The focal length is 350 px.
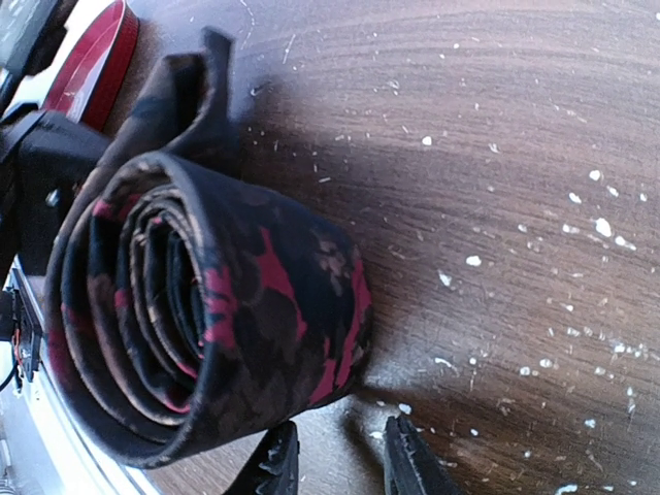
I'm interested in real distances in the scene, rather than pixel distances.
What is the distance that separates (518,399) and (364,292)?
5.6cm

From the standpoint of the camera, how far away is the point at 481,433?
84mm

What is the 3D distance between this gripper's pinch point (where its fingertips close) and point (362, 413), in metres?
0.013

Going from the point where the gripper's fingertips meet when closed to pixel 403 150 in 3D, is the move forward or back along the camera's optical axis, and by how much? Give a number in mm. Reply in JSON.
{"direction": "forward", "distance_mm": 20}

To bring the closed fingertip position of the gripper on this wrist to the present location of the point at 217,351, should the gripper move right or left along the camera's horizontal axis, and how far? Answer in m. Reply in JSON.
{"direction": "left", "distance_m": 0.020}

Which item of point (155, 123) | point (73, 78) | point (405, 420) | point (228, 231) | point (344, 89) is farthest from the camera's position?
point (73, 78)

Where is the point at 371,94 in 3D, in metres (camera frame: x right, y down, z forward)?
(0.014, -0.056, 0.122)

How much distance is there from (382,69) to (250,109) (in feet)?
0.215

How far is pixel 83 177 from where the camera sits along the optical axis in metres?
0.115

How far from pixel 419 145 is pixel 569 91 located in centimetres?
5.5

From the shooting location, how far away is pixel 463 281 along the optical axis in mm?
96

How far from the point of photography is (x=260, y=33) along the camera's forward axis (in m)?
0.164

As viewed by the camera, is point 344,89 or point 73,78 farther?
point 73,78

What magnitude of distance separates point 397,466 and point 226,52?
157 mm

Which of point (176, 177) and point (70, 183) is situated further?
point (70, 183)

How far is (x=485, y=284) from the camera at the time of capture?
9.3 cm

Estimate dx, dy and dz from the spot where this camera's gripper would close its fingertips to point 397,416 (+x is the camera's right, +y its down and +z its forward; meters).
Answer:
(0.018, -0.003, 0.005)

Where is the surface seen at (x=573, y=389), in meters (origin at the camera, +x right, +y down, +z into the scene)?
(0.065, 0.039, 0.074)

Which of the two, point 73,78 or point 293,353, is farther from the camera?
point 73,78

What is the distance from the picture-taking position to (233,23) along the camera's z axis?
0.181 metres

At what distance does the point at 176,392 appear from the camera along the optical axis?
0.070 m

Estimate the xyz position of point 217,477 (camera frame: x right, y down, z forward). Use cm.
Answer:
(-5.2, 10.3, 12.6)

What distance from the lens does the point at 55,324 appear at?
0.238 feet

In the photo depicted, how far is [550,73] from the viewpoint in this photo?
0.091m

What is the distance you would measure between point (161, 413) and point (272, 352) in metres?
0.032

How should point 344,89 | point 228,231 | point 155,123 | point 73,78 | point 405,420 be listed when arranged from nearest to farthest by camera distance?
point 228,231, point 405,420, point 155,123, point 344,89, point 73,78

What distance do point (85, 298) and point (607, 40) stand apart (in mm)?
182
